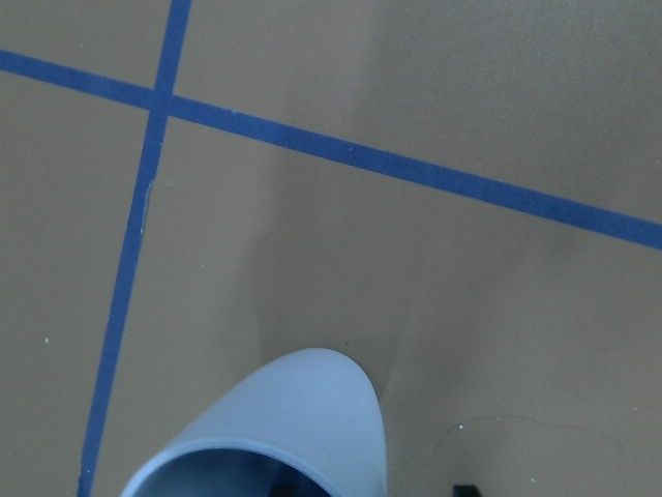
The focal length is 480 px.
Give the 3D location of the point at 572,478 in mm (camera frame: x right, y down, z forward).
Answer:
(109, 105, 216)

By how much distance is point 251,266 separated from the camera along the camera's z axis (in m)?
0.23

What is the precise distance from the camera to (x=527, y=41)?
7.58 inches

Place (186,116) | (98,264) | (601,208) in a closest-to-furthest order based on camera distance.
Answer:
(601,208)
(186,116)
(98,264)

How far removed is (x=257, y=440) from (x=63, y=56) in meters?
0.21

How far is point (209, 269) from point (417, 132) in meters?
0.12

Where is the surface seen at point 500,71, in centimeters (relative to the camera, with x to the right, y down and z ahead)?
(6.9, -7.2, 19.6)

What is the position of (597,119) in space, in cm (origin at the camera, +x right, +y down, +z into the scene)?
(10.7, -5.1, 19.2)

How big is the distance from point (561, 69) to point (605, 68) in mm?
17

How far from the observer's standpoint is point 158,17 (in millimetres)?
219

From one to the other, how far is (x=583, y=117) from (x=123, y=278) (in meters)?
0.23

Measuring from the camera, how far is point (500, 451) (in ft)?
0.72

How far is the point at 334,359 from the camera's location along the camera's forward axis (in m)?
0.21

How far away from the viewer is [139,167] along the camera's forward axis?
0.762ft

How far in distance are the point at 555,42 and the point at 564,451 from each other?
0.578ft

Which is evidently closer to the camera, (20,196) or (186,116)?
(186,116)

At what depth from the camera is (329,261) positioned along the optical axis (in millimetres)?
221

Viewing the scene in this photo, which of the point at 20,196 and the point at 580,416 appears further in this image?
the point at 20,196

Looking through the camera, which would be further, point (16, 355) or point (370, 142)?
point (16, 355)

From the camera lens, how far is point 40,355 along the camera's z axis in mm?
260

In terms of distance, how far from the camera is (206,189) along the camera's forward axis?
0.23 meters

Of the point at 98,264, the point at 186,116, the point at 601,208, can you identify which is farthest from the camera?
the point at 98,264

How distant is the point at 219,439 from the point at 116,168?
0.523ft
